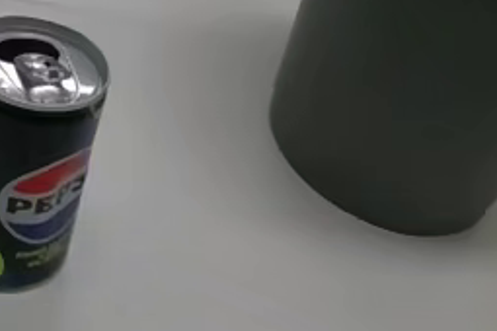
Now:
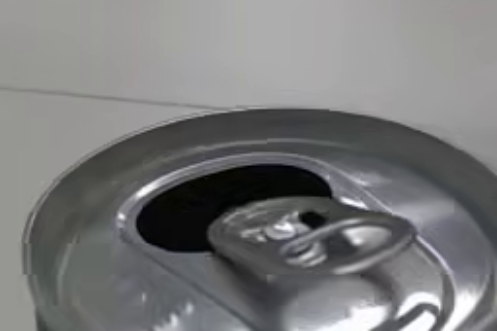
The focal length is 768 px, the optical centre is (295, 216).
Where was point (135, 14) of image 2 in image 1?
out of view
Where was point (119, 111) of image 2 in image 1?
out of view
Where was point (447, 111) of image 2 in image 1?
[153, 16]
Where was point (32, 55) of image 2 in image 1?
out of view
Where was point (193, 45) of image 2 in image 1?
out of view
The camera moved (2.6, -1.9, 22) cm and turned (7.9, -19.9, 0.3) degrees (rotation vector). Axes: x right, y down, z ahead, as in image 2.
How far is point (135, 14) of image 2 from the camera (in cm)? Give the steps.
In image 1: out of view, so can't triangulate
Estimated depth ≈ 34.5 cm
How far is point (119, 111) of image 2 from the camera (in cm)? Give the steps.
In image 1: out of view, so can't triangulate
Estimated depth ≈ 28.5 cm
